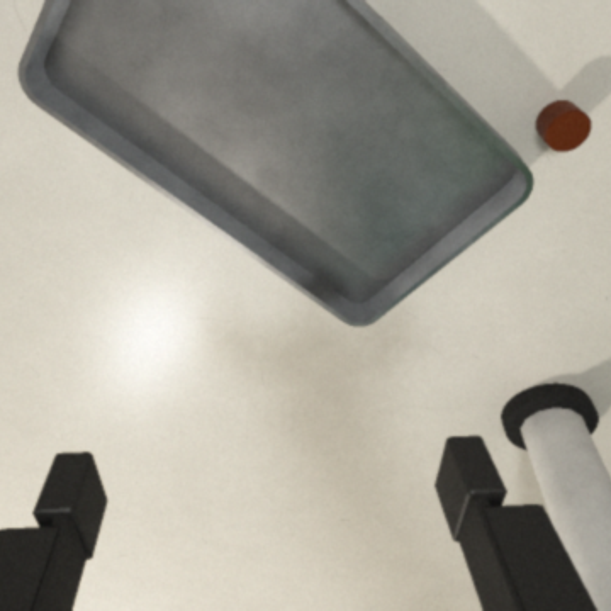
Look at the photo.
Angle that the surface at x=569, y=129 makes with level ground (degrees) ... 0
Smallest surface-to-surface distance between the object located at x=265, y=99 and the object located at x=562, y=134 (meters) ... 0.017
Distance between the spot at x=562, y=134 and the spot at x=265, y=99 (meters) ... 0.205
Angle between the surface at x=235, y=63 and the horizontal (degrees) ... 0
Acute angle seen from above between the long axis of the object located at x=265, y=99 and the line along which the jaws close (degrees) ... 39
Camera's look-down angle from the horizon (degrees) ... 52
